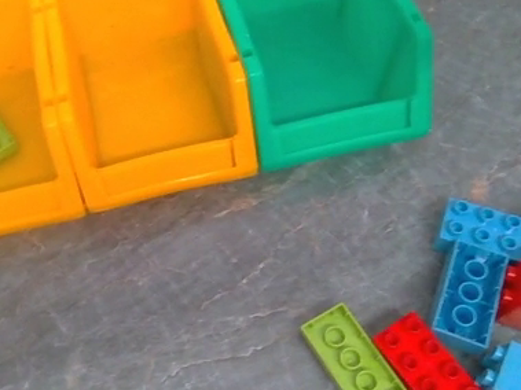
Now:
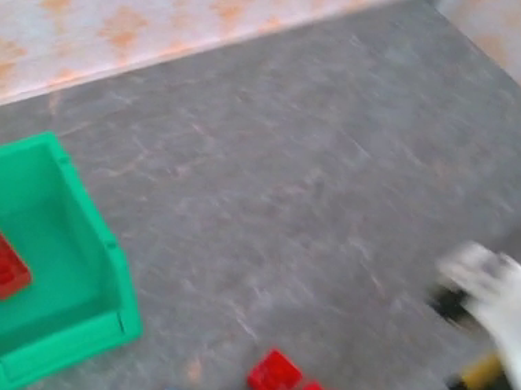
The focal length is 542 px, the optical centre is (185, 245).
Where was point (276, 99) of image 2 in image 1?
out of view
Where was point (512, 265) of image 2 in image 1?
out of view
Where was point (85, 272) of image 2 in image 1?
[361, 74]
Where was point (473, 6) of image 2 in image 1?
out of view
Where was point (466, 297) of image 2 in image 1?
out of view
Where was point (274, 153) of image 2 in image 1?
out of view
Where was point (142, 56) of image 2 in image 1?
out of view
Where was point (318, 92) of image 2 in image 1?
out of view
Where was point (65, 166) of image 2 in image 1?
out of view
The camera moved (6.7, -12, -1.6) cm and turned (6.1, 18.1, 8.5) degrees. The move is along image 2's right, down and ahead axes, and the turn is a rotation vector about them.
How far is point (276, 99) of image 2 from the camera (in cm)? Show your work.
In image 1: out of view, so can't triangulate
Depth ≈ 62.2 cm
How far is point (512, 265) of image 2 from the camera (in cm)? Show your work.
In image 1: out of view, so can't triangulate
Depth ≈ 29.1 cm
